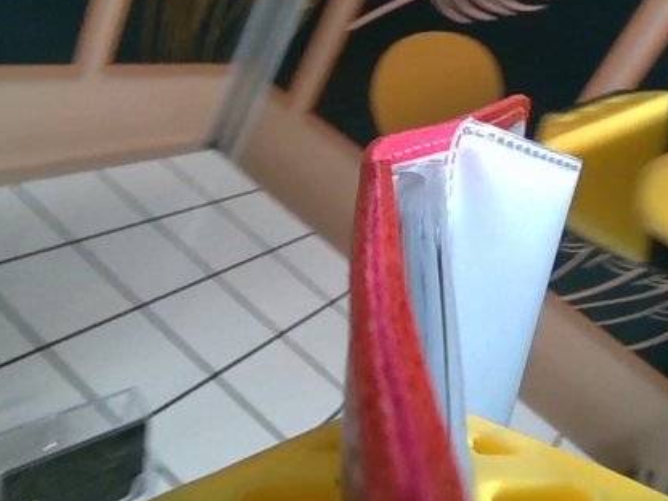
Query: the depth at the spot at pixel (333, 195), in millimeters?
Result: Approximately 910 mm
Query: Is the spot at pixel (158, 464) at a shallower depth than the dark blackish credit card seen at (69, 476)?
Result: No
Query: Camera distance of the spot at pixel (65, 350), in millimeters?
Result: Approximately 548 mm
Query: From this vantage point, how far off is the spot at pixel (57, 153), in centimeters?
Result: Approximately 75.7 cm
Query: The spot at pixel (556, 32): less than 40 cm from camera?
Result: No
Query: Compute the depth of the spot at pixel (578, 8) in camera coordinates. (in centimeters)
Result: Approximately 67.5 cm
